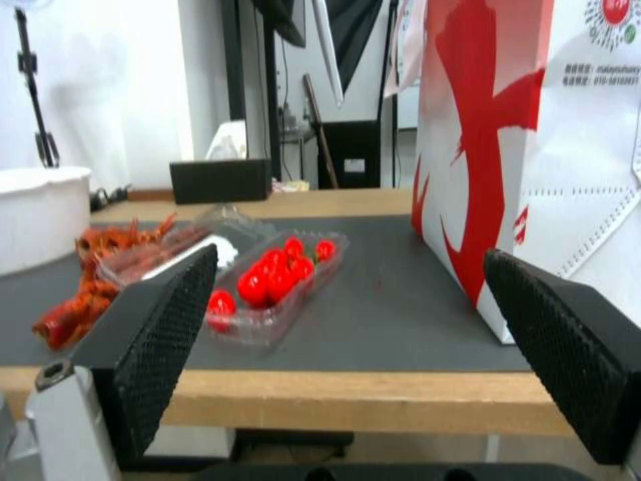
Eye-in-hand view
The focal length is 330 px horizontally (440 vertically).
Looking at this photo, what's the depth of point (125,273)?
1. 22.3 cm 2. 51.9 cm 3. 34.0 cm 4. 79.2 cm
3.
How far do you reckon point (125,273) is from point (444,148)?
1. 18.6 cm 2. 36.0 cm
2.
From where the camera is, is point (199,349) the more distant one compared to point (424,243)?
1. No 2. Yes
1.
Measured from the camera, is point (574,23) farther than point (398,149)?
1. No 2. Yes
1.
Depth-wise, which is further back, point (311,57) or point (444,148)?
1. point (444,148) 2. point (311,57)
2.
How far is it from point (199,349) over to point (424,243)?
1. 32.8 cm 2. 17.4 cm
1.
